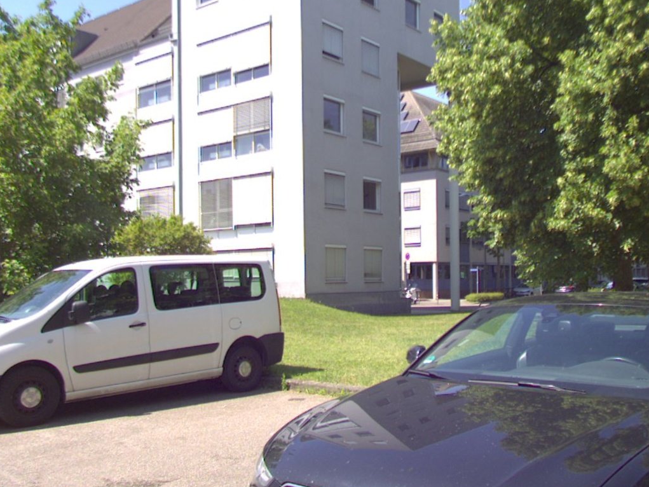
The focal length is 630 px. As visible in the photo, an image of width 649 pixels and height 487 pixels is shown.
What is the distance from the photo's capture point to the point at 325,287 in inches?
1031

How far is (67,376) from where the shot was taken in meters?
7.08

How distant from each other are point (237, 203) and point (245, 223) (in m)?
0.92

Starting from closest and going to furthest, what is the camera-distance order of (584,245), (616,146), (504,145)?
(616,146) < (504,145) < (584,245)

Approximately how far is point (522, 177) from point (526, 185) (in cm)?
18

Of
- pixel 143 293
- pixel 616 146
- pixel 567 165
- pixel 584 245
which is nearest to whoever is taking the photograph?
pixel 143 293

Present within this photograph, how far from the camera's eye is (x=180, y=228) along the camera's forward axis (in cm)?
2388

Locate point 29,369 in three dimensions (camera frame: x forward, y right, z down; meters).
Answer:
(6.87, -3.24, 1.34)

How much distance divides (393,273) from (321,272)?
16.9 ft

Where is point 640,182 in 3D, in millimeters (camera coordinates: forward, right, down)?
(9769, 4821, -902)

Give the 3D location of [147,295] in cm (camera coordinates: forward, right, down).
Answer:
(798, -224, 64)

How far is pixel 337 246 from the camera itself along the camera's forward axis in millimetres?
26935

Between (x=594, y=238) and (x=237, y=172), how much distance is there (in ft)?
61.1

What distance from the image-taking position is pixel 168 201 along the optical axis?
1179 inches

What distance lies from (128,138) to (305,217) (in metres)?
11.5

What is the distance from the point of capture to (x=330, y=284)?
1039 inches

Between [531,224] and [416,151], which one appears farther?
[416,151]

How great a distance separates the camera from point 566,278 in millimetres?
12275

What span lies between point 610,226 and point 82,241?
10743 mm

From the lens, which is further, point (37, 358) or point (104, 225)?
point (104, 225)

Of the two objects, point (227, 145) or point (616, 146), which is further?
point (227, 145)

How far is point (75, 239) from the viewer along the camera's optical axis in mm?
14457

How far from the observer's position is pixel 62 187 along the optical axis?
585 inches
